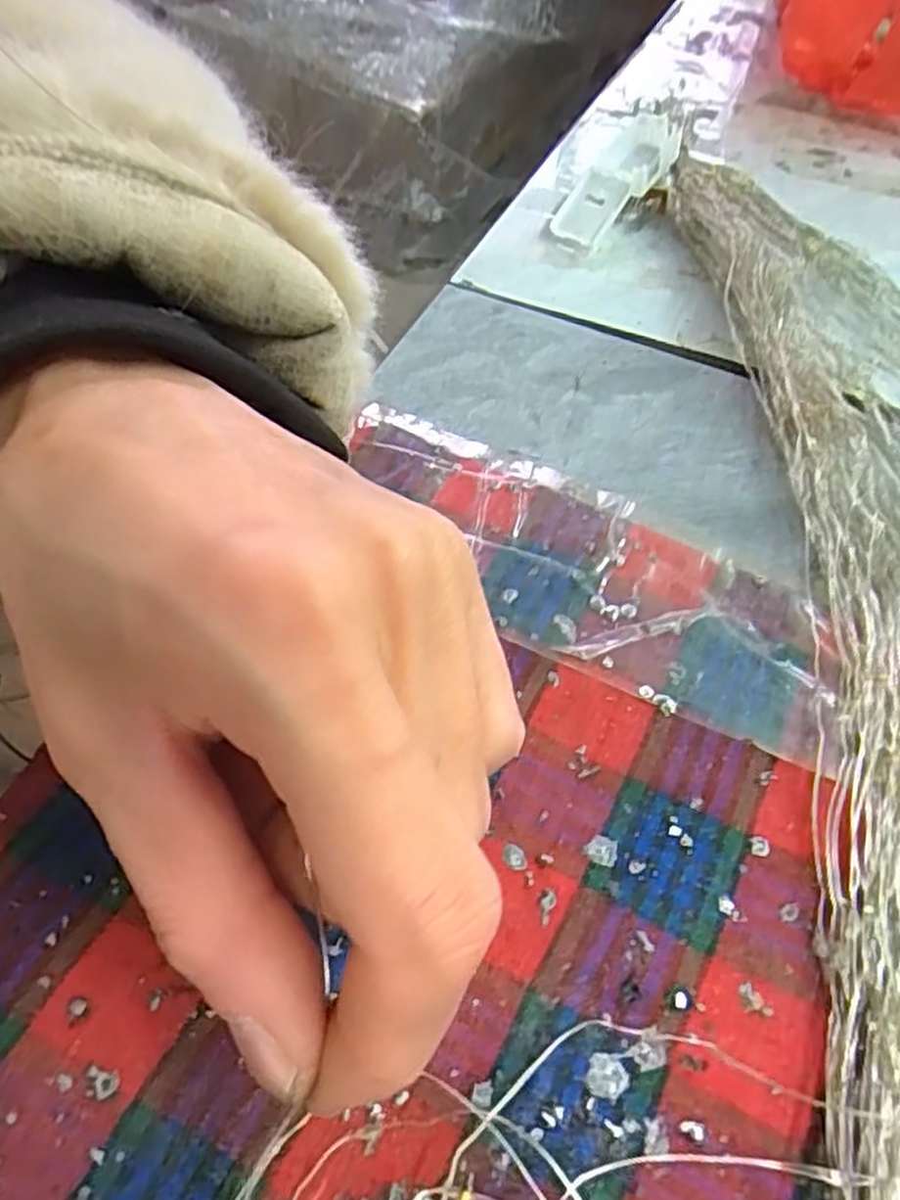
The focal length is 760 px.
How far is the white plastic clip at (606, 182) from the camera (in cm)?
27.0
